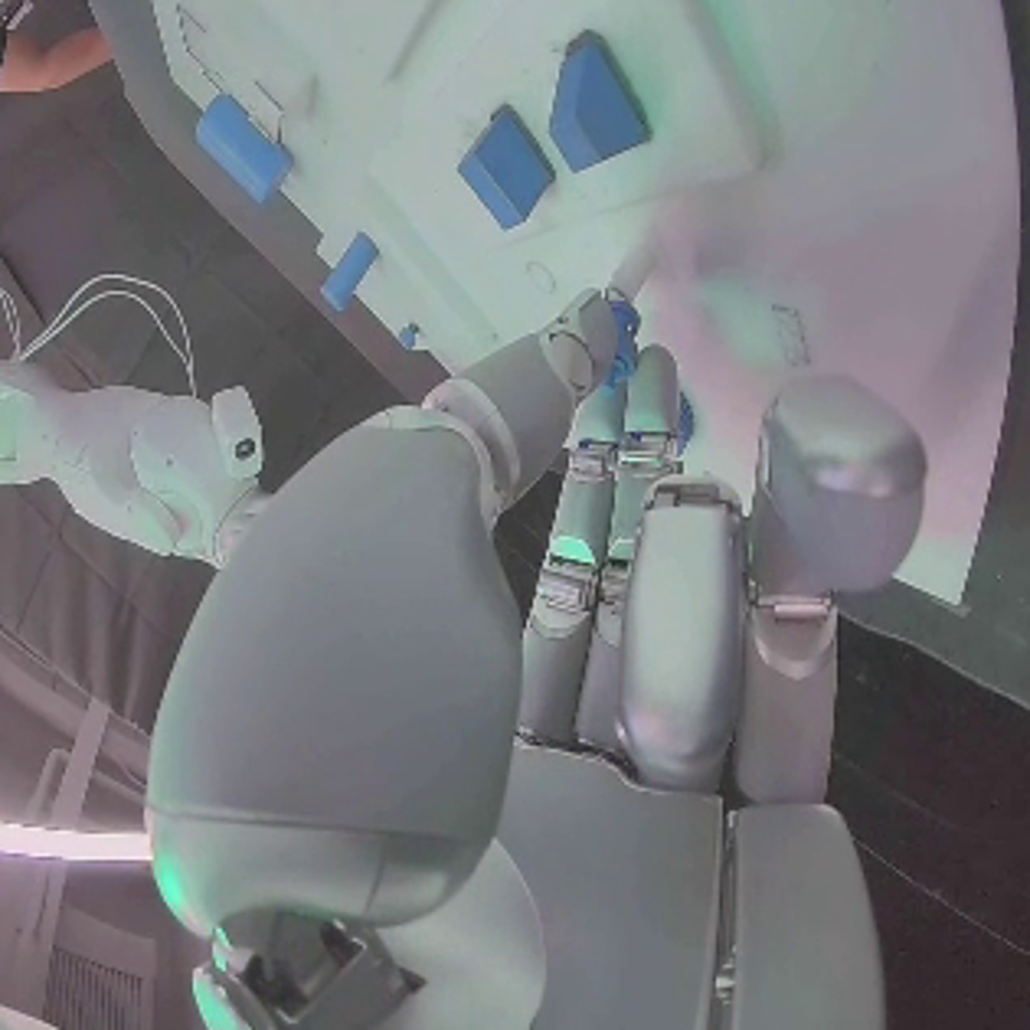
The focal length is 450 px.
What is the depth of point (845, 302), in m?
0.09
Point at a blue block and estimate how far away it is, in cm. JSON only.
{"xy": [596, 116], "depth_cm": 7.8}
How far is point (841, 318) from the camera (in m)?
0.09
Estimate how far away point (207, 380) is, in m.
1.05
